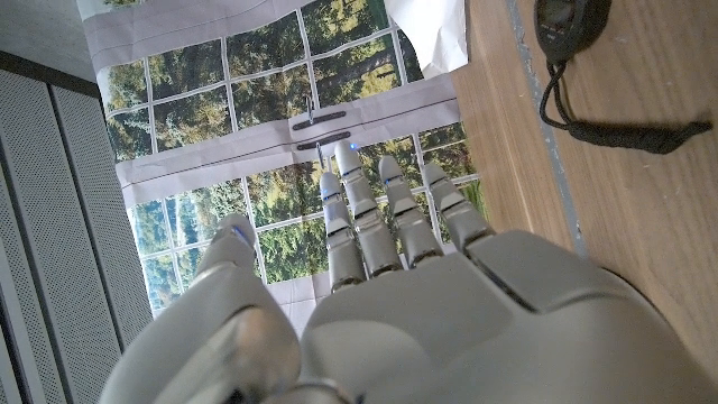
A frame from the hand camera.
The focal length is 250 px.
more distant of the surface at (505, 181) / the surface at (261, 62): the surface at (261, 62)
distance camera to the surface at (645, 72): 16.1 centimetres
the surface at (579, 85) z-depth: 21.3 centimetres
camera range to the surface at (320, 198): 55.3 centimetres
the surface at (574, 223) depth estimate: 26.8 centimetres
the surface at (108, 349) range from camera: 107.7 centimetres
